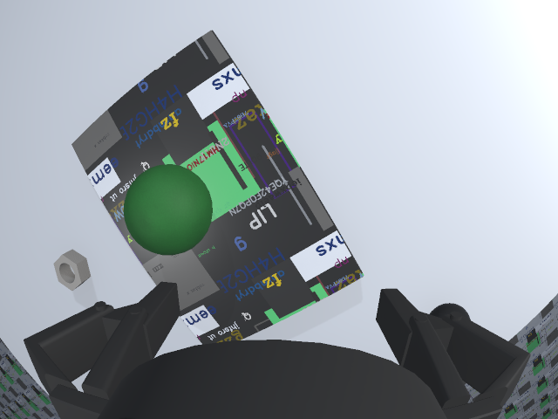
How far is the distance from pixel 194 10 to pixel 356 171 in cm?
18.2

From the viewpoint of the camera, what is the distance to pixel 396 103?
209mm

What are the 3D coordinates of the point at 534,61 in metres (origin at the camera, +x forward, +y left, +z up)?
(0.191, -0.245, 0.142)

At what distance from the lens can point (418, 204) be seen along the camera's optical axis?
0.224 meters

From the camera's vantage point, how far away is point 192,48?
0.189m

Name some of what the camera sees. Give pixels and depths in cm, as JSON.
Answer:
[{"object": "ball", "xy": [167, 209], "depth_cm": 15.6}, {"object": "book", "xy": [248, 183], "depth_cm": 20.7}, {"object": "nut", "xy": [66, 271], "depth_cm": 24.1}]

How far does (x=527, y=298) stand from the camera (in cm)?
23.9

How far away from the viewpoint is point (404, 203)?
22.5cm

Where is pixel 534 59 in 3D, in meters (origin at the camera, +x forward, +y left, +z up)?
(0.191, -0.246, 0.144)

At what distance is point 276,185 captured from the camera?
0.206 metres

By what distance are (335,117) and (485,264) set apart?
19.2 cm

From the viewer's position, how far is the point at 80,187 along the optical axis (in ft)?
0.759

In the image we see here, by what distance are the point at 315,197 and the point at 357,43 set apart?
0.405 feet

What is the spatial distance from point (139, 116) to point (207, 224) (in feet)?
0.329

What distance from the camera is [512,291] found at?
23.7cm
